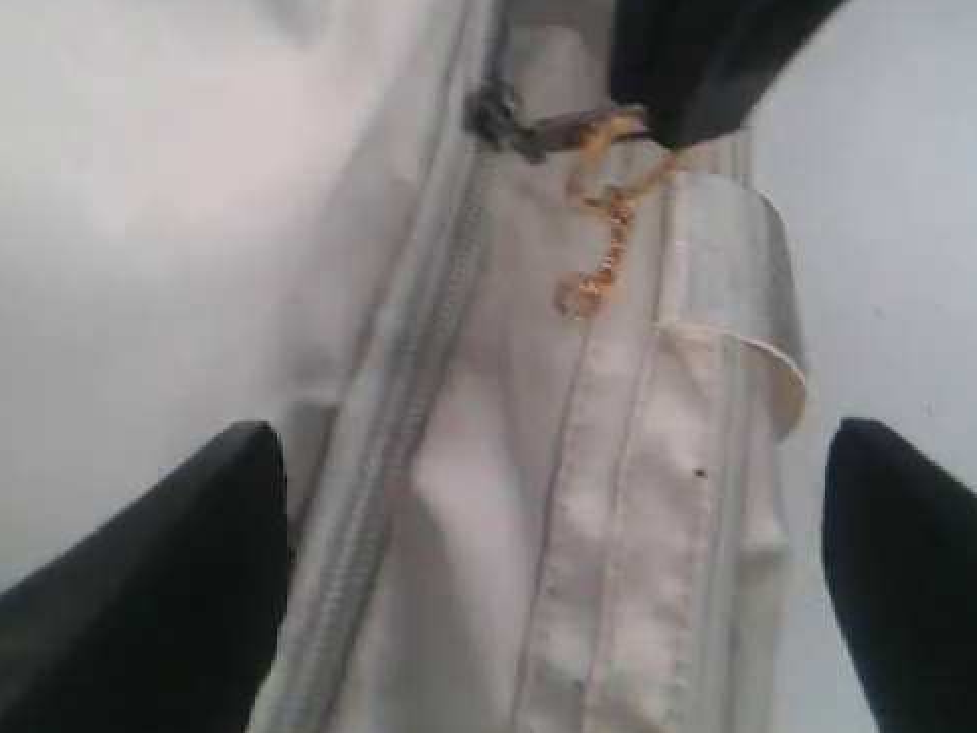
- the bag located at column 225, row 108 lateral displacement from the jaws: left by 76 millimetres
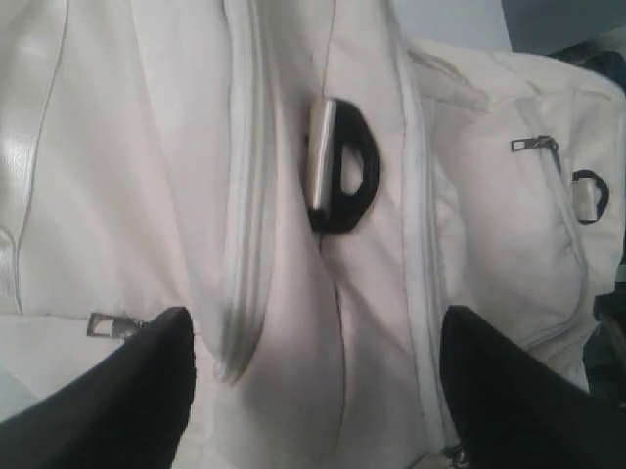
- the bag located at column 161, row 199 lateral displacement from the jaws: left by 79 millimetres
